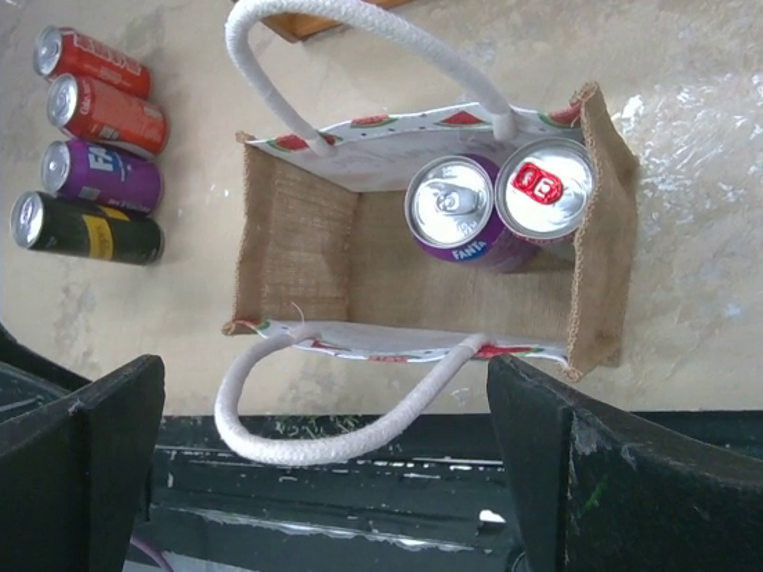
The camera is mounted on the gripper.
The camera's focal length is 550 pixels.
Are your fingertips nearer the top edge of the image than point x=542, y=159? No.
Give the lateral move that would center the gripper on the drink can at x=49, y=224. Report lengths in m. Left 0.261 m.
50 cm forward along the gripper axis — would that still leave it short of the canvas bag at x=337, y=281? No.
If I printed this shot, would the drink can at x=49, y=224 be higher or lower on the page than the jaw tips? Higher.
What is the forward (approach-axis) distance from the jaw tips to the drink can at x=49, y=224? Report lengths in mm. About 296 mm.
